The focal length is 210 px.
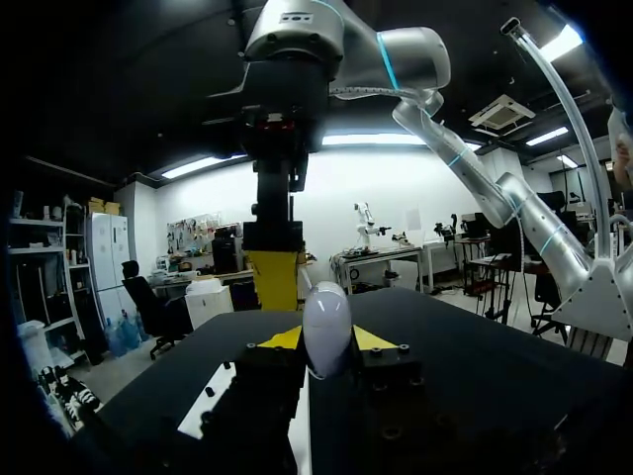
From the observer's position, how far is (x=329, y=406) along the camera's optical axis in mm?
201

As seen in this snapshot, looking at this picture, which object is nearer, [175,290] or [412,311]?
[412,311]

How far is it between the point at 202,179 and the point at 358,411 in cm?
388.4

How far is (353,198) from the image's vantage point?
3199 millimetres

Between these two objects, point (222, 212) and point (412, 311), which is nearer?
point (412, 311)

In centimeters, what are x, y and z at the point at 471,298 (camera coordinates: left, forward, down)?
(-186.1, 227.1, 65.1)

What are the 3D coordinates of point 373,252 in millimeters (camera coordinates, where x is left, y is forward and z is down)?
(-494, 2414, 40)

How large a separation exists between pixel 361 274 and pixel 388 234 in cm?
76.3

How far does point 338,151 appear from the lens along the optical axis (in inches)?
127.24

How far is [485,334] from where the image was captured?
268 millimetres

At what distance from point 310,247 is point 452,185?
2.90 metres

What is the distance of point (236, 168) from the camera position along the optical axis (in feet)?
10.06

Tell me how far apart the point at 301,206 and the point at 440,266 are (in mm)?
2589

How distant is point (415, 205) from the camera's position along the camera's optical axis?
10.754 ft

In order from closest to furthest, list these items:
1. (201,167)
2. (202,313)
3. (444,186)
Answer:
(202,313), (201,167), (444,186)

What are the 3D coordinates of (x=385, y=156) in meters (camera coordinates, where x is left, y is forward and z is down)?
(-0.940, 3.299, -1.609)

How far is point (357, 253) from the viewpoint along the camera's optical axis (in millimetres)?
2415

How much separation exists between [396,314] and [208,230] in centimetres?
328.5

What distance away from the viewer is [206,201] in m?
2.99

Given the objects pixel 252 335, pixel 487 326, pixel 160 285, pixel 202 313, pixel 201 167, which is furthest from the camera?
pixel 201 167

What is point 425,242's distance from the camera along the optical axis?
277.6 centimetres

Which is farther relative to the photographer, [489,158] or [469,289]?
[489,158]

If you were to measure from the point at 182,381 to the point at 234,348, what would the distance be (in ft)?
0.50
